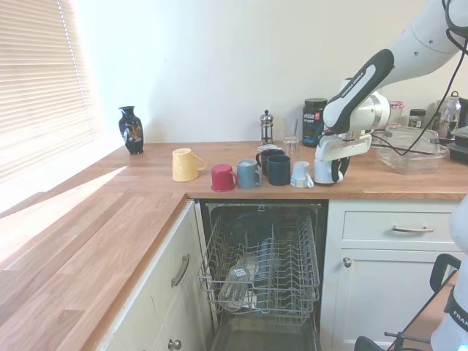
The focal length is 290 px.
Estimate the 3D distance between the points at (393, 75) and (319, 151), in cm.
34.0
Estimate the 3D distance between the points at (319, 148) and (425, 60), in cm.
38.6
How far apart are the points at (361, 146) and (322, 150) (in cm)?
15.5
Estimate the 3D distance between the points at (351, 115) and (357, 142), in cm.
23.8
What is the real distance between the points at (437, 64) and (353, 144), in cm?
38.2
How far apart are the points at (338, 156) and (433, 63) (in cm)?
40.0
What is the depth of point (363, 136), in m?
0.93
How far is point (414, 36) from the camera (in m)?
0.57
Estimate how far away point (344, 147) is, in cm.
93.8
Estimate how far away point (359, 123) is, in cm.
76.7
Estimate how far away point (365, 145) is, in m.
0.97
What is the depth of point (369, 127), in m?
0.79
